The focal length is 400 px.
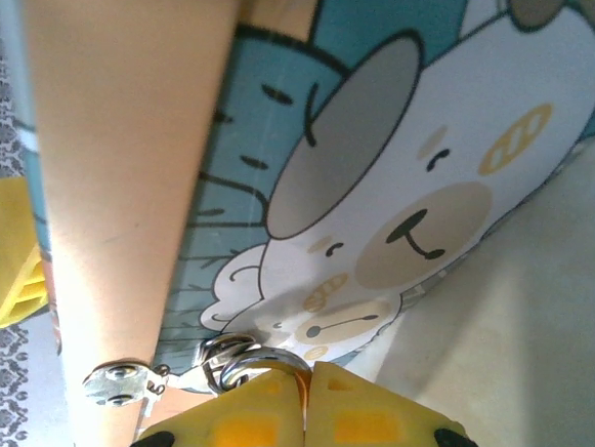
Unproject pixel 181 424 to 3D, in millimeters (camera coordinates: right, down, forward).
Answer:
(-19, 33, 65)

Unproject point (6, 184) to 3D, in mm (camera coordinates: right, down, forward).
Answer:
(-94, -13, 129)

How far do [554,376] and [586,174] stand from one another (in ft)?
0.108

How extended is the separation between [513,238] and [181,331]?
64mm

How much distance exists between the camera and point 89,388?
0.259ft

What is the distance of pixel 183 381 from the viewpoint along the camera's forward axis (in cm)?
9.7

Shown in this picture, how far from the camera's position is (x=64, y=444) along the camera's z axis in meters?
0.613

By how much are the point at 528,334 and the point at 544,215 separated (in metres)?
0.021

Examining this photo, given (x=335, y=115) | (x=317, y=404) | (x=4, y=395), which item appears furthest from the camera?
(x=4, y=395)

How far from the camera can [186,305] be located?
0.071 metres

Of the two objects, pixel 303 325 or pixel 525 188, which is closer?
pixel 525 188

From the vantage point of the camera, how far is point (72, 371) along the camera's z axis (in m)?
0.074

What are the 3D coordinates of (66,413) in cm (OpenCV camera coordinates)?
(-36.2, 29.7, 61.6)

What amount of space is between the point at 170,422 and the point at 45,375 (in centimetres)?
68.1

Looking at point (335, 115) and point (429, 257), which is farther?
point (429, 257)

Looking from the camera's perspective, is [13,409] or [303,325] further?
[13,409]

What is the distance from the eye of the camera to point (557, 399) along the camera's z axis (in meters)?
0.064

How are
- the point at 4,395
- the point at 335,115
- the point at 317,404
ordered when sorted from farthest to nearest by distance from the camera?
1. the point at 4,395
2. the point at 317,404
3. the point at 335,115

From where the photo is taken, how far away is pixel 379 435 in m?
0.070

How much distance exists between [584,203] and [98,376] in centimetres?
9.1

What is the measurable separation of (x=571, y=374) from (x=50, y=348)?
71.1 cm

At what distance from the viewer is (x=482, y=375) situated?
0.077m

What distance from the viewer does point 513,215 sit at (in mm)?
73
